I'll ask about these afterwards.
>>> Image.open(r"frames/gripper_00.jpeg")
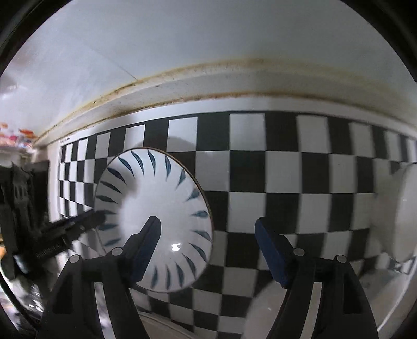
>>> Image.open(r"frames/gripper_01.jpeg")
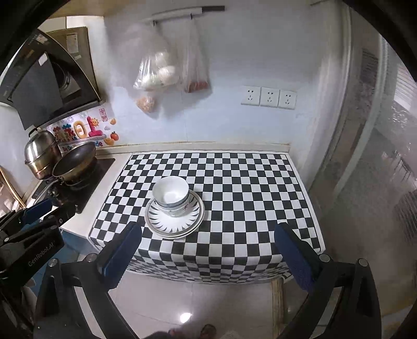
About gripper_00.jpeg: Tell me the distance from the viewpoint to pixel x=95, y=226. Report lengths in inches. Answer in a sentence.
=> The z-distance from the camera to pixel x=95, y=226 is 7.5 inches.
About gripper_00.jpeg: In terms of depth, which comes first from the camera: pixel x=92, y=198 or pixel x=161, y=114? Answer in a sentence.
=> Weighing pixel x=92, y=198 against pixel x=161, y=114 for camera distance, the nearer is pixel x=161, y=114.
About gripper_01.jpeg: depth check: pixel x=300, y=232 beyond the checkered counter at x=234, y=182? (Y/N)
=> N
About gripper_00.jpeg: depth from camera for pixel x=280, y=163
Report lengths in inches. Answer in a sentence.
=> Pixel x=280, y=163 appears at a camera distance of 5.5 inches.
